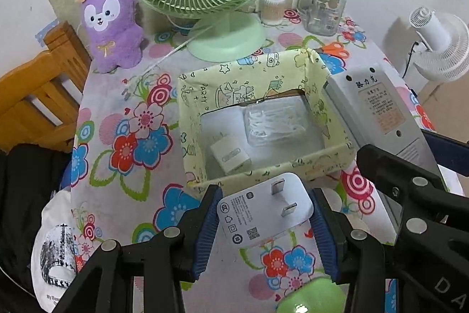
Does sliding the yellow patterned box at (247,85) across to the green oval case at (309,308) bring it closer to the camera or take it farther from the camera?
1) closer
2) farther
1
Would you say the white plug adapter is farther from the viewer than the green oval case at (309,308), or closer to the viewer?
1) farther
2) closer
2
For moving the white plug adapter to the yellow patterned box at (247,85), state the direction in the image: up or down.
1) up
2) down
1
